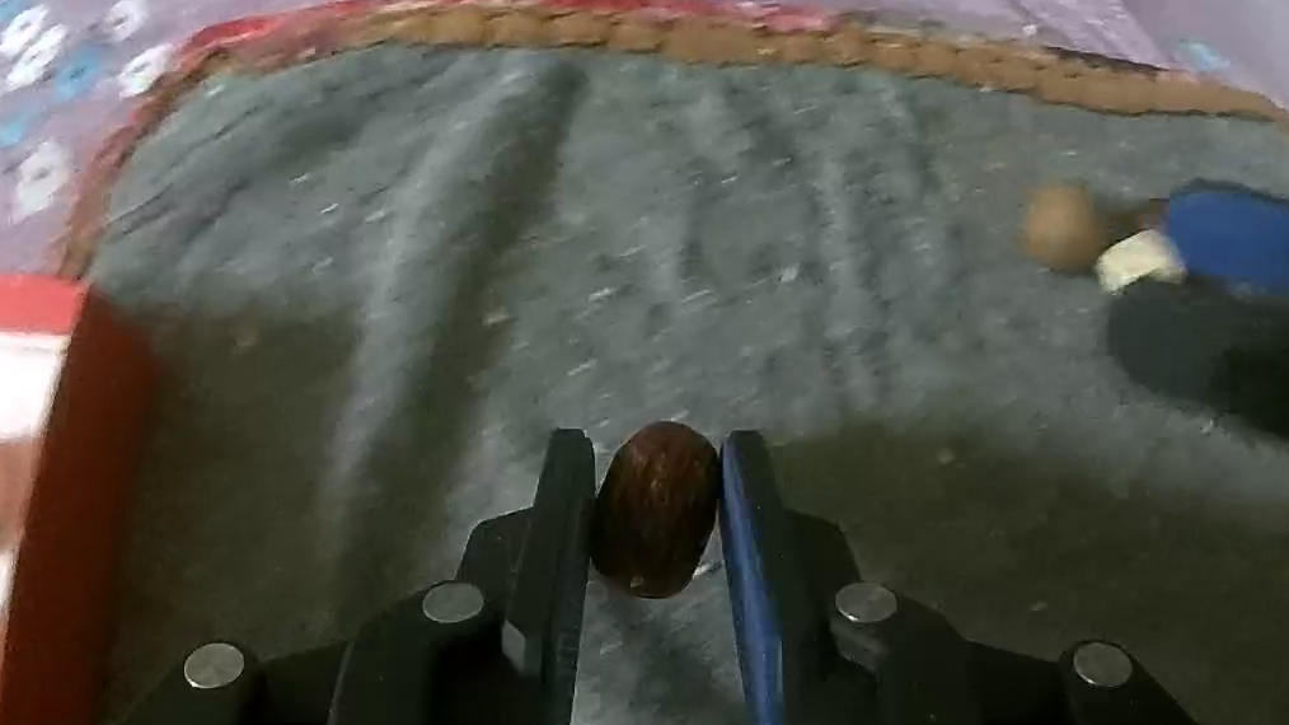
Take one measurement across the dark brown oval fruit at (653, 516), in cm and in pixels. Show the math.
Physical size ≈ 2.7 cm
Edge pixels: (623, 591), (689, 428)
Size in the image = √((689 - 623)² + (591 - 428)²) = 176 px
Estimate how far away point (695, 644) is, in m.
0.126
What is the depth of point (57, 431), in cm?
10.5
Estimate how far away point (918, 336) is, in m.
0.163
